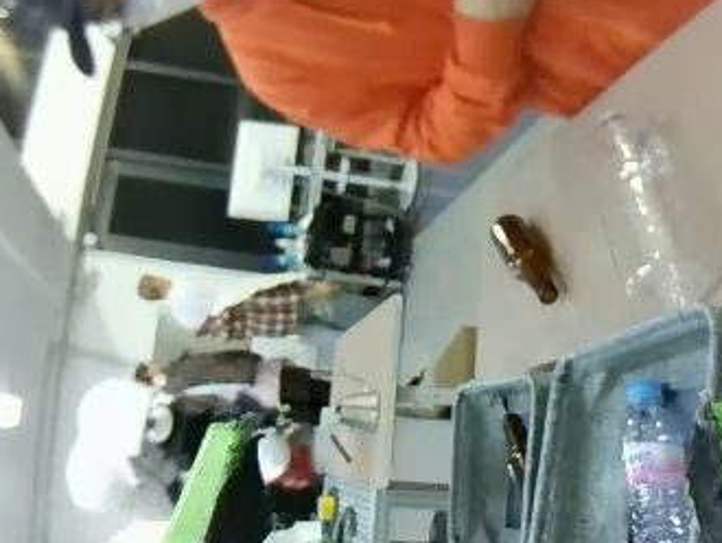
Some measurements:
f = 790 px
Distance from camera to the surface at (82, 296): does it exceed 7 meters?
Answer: no
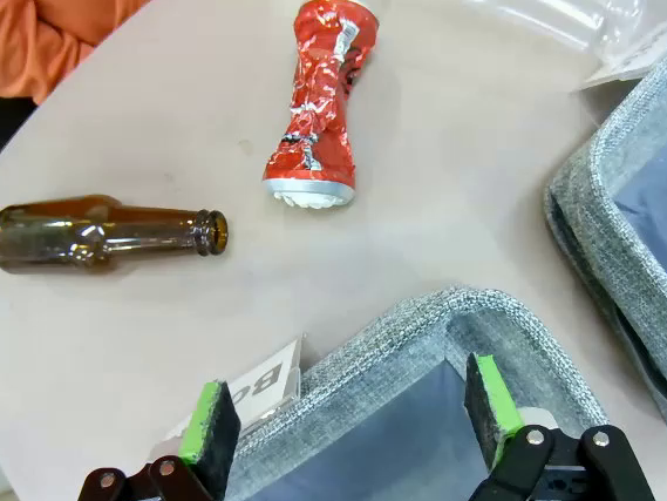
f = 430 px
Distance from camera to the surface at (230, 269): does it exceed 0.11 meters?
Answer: yes
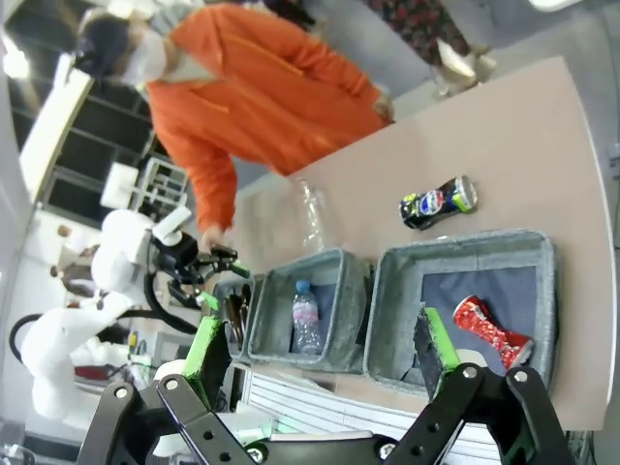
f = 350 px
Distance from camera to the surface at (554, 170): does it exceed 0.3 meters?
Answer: yes
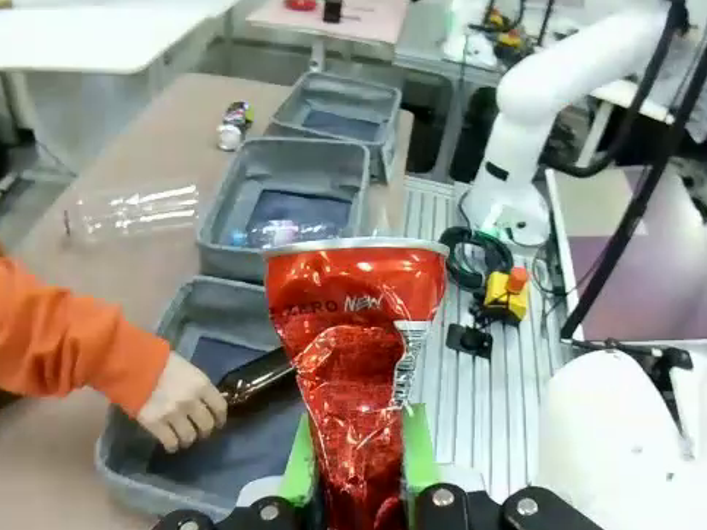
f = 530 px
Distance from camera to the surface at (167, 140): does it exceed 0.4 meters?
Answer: yes
